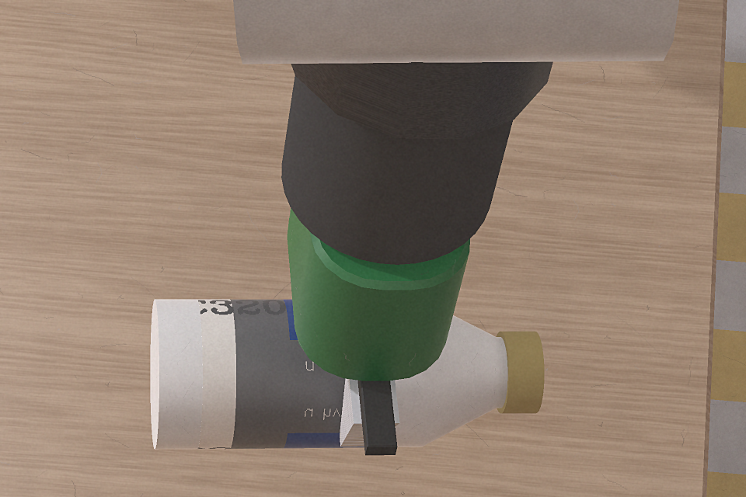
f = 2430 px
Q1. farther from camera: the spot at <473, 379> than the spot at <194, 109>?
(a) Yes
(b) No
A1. (b)

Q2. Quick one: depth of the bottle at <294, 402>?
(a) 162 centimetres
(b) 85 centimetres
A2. (b)

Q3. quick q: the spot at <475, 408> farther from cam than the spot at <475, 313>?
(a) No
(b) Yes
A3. (a)

